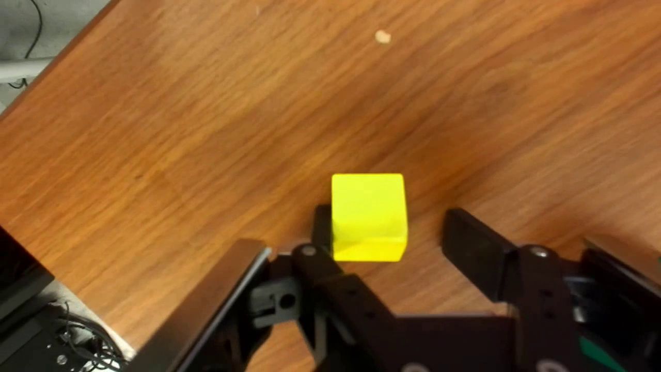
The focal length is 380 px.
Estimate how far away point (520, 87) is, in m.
0.149
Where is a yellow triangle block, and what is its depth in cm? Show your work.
Location: (368, 214)
Edges: (369, 173), (369, 261)
Apparent size = 261 - 173 = 88 px
Actual size ≈ 3.8 cm
Distance from the camera = focal length * actual size / apparent size = 380 * 3.8 / 88 = 16.4 cm
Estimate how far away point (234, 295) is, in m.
0.100
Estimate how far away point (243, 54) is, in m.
0.151
